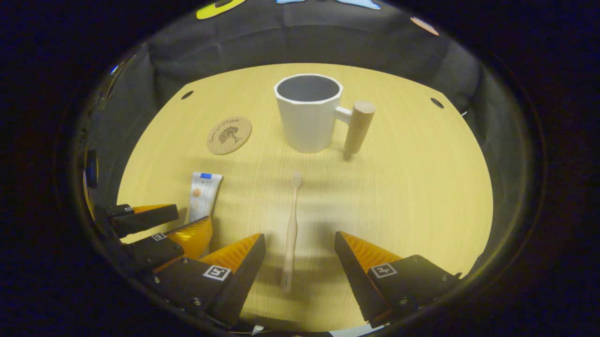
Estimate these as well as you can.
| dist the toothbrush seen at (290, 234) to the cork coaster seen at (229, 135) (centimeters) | 21.7 |
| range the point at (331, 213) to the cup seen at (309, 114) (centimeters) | 13.9 |
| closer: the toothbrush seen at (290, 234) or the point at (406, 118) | toothbrush seen at (290, 234) |
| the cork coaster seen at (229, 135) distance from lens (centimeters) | 24.8 |
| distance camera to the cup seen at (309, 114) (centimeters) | 14.9 |
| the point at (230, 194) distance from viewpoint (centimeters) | 20.3 |
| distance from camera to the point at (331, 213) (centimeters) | 18.6 |
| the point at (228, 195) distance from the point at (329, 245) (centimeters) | 16.2 |
